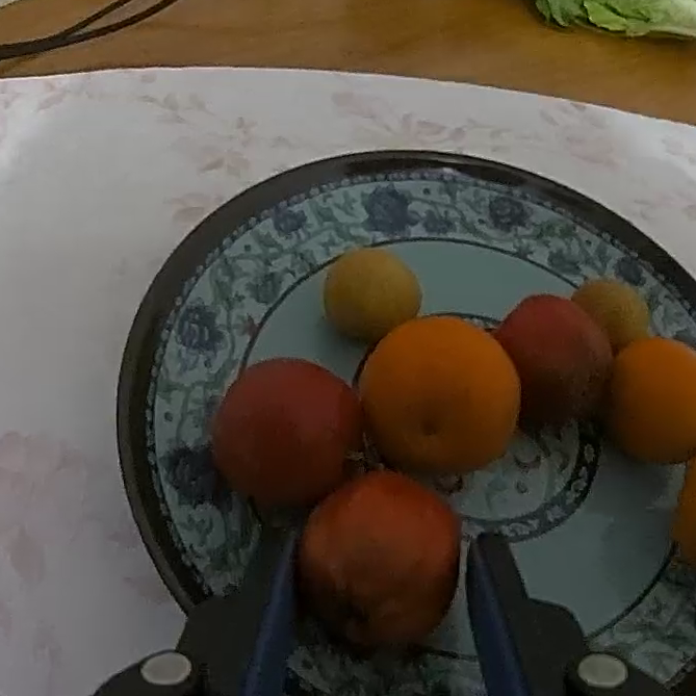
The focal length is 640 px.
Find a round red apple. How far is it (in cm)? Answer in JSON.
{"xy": [380, 560], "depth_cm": 11.2}
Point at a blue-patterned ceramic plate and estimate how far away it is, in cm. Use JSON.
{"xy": [239, 258], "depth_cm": 17.0}
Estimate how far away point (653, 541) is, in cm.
15.2
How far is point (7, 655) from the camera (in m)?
0.115
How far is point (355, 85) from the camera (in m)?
0.258
